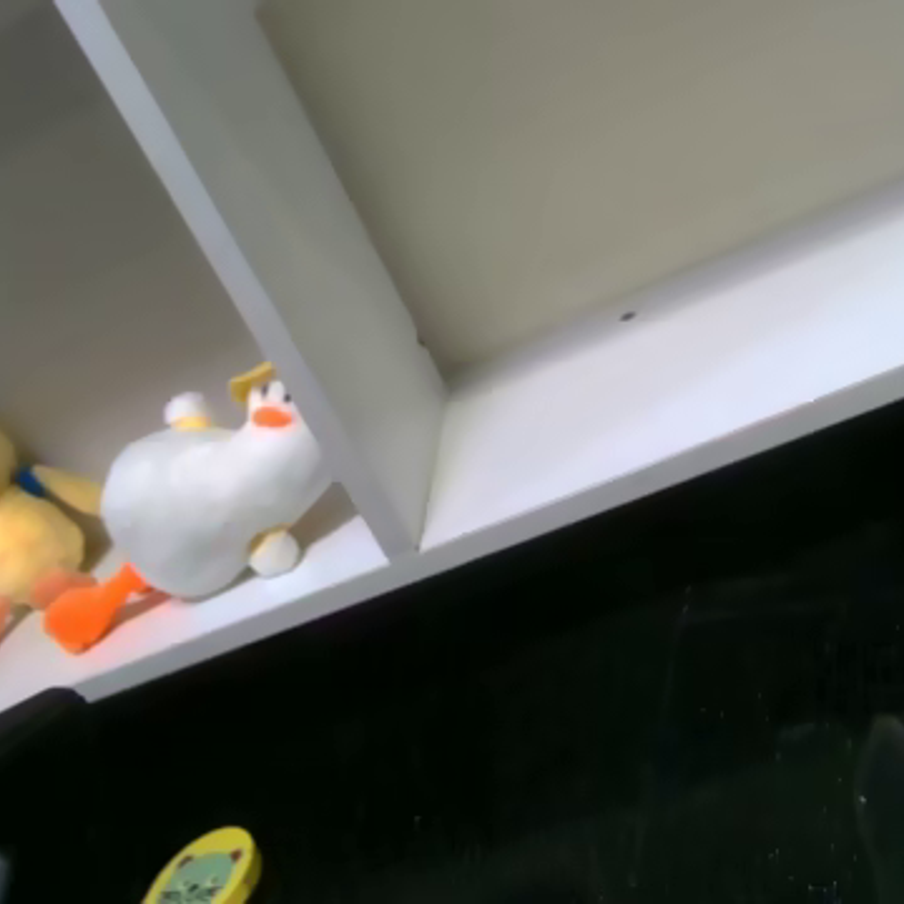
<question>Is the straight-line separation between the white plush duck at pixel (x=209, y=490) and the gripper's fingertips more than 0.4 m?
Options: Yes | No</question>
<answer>No</answer>
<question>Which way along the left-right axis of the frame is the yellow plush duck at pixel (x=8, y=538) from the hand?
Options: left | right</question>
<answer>left</answer>
